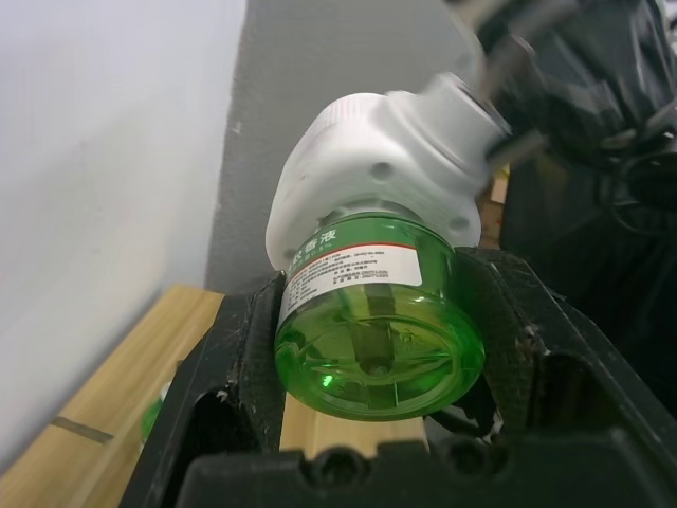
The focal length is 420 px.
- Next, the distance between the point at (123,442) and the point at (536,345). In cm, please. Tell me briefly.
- About 34cm apart.
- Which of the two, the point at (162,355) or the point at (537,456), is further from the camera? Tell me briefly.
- It would be the point at (162,355).
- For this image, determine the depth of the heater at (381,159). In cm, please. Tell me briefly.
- Depth: 10cm.
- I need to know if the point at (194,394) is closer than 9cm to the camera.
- Yes
